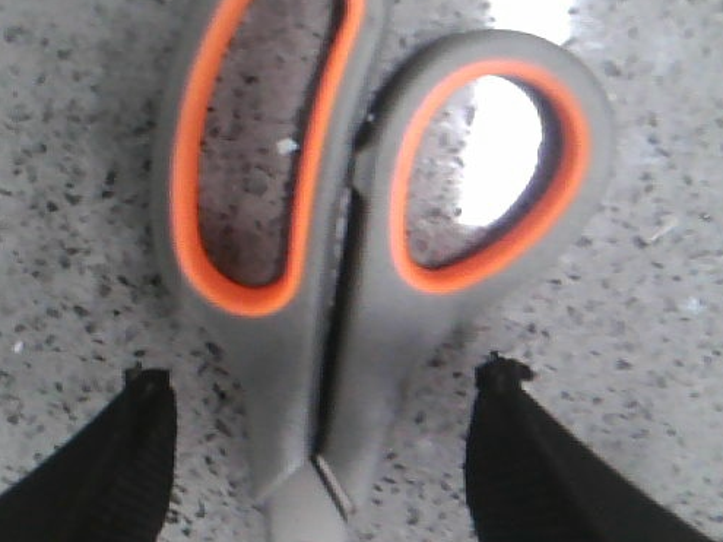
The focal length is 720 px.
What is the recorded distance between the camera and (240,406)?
14.7 cm

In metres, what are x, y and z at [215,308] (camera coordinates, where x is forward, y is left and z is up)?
(0.131, 0.027, -0.007)

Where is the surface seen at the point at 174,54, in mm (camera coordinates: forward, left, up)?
(124, 33, 38)

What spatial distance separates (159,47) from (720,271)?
11.4 centimetres

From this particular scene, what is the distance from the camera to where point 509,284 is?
13.3 cm

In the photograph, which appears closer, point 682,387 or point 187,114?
point 187,114

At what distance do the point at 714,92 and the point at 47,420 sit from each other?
14.4 cm

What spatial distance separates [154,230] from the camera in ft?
0.428

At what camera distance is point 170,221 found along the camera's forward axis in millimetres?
128

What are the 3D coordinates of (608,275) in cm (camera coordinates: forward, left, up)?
(14.2, -4.7, -0.1)

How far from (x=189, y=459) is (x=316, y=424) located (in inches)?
1.20

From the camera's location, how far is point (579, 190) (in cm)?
12.8

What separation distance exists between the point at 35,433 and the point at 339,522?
0.065 meters

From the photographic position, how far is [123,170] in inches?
5.37

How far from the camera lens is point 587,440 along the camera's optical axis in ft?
0.489

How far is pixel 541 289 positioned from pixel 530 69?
43 mm

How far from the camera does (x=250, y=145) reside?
13.6cm

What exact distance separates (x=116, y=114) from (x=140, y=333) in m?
0.044

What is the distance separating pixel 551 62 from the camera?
0.398ft
